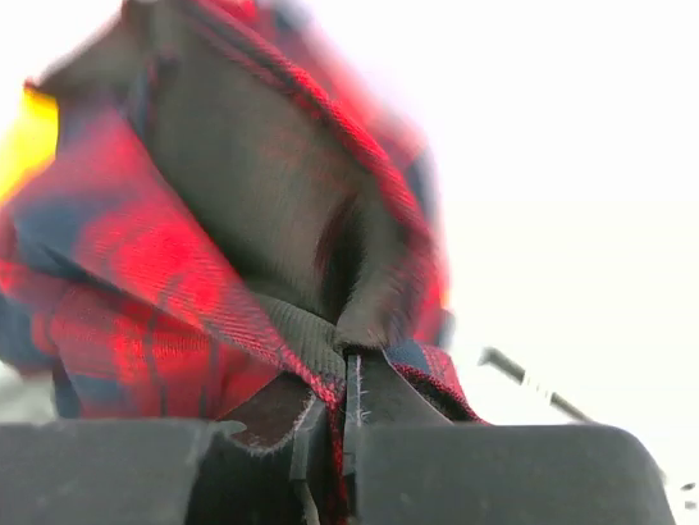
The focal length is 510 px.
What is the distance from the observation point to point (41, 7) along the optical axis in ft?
1.288

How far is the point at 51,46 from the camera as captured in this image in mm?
423

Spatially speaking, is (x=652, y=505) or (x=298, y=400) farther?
(x=298, y=400)

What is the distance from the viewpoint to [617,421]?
1.937 feet

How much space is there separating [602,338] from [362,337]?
1.473 ft

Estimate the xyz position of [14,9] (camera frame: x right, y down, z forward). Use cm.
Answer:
(-26.4, -19.9, 40.4)

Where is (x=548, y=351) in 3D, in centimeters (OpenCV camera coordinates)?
(21.9, 9.8, 54.8)

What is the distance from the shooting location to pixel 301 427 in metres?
0.073

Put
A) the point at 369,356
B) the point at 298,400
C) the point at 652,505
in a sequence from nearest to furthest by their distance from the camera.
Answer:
1. the point at 652,505
2. the point at 298,400
3. the point at 369,356

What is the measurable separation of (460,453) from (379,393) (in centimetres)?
5.8

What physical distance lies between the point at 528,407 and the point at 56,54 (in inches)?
21.99

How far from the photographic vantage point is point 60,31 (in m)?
0.407

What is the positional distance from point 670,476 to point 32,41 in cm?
79.7

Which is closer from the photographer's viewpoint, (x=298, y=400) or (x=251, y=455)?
(x=251, y=455)

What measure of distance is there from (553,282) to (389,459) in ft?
1.561

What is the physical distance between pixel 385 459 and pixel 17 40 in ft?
1.730

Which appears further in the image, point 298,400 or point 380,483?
point 298,400

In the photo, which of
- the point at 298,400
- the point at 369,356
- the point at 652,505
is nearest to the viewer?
the point at 652,505

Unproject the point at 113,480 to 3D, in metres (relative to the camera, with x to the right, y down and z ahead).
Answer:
(-0.015, 0.014, 0.032)

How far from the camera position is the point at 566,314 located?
0.493 metres

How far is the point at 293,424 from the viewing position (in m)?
0.075

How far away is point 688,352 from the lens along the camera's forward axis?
462 mm

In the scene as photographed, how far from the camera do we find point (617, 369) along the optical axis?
51.9cm
